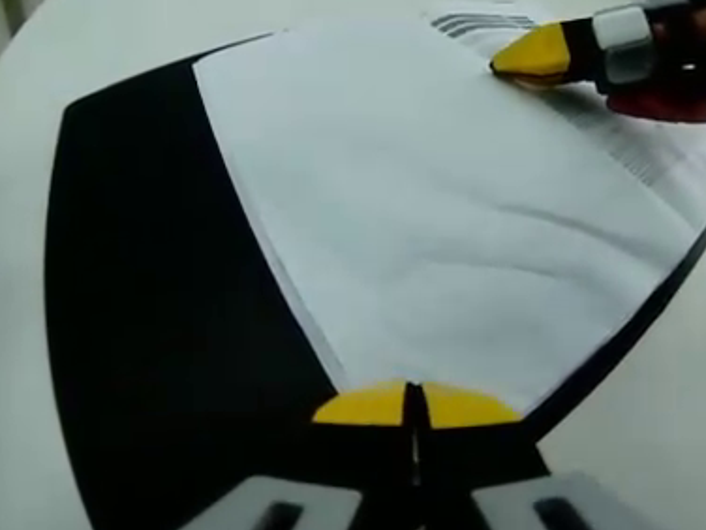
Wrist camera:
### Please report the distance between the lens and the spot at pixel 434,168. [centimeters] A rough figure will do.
18 centimeters

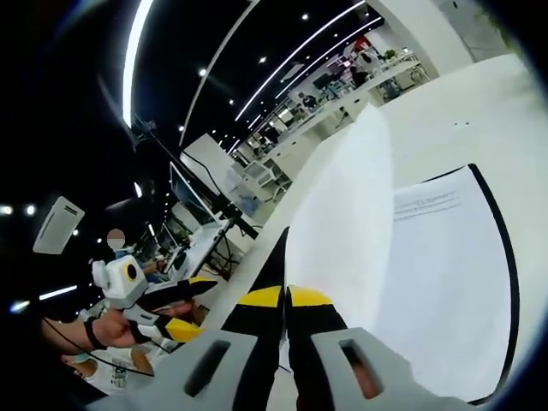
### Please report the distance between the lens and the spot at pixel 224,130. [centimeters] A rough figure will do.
534 centimeters

